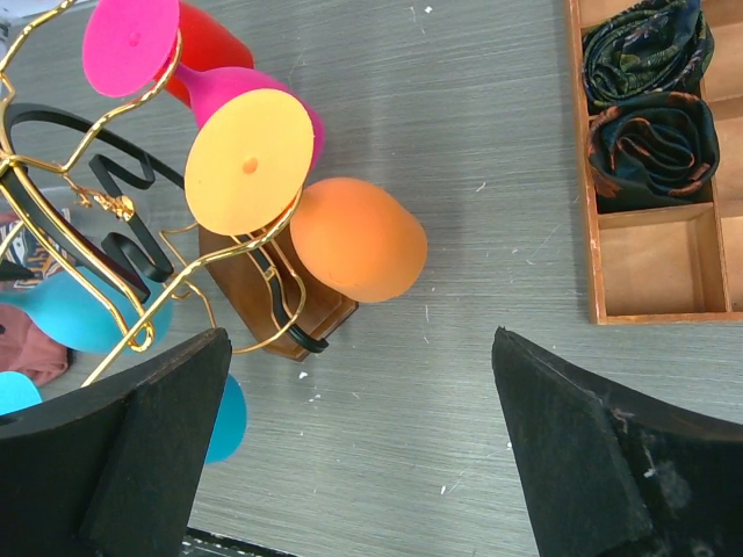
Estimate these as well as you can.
Query: How long is a straight line from the fingertips to the rack at x=245, y=291 (inches)? Leave out the unit.
Result: 15.4
Query: The tray at x=650, y=261 left of the gripper? Answer yes or no.
Result: no
